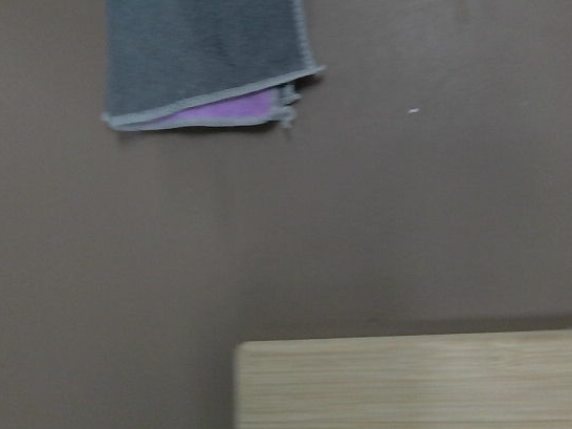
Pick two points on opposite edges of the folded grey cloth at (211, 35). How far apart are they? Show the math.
Physical size ~ 13.5 cm
Edge pixels: (107, 35), (307, 35)
Size in pixels = 307 - 107 = 200 px
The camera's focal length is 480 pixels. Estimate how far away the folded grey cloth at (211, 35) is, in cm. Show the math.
Distance = focal length * physical size / size in pixels = 480 * 13.5 / 200 = 32.4 cm
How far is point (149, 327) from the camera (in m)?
0.303
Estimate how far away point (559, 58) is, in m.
0.282
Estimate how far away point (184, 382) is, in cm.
29.6
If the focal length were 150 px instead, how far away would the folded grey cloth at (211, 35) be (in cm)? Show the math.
Distance = focal length * physical size / size in pixels = 150 * 13.5 / 200 = 10.1 cm
